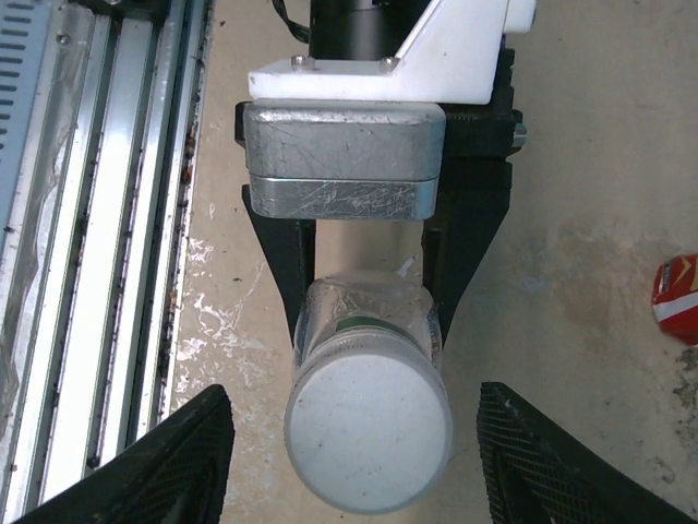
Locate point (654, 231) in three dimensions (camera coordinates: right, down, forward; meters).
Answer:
(0.252, -0.023, 0.348)

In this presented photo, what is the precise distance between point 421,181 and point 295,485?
0.832 ft

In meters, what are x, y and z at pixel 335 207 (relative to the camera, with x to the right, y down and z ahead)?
(-0.003, -0.011, 0.091)

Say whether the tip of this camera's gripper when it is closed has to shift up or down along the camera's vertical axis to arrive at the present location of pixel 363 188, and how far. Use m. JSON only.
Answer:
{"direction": "up", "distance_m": 0.047}

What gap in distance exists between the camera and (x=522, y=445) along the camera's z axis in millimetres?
71

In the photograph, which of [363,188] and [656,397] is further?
[656,397]

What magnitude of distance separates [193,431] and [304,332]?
0.294ft

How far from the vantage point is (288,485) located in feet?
0.90

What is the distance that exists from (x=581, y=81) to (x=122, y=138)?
376 millimetres

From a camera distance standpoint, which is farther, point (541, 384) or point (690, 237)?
point (690, 237)

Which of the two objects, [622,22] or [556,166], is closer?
[556,166]

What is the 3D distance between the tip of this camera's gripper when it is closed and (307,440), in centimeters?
1.4

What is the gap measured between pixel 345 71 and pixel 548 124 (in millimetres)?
319

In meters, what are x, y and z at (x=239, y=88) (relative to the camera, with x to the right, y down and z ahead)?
(-0.083, -0.129, 0.323)

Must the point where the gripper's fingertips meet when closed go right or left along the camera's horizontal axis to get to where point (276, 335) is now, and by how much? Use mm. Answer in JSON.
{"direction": "left", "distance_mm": 51}

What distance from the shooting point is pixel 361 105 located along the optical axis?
0.09 m

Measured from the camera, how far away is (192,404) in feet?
0.27

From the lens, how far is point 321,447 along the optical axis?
0.10 meters

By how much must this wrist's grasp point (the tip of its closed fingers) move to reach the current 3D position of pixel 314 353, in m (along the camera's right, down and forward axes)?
(-0.010, -0.010, 0.009)

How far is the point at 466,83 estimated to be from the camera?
0.09 meters

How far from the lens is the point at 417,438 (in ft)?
0.31

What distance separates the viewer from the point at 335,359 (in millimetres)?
96

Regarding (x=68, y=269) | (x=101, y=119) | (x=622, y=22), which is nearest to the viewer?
(x=68, y=269)

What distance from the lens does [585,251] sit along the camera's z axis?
336 millimetres

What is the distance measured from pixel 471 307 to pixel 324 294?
0.19 meters

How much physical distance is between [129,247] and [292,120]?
0.25m

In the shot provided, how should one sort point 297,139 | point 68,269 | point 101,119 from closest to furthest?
point 297,139 → point 68,269 → point 101,119
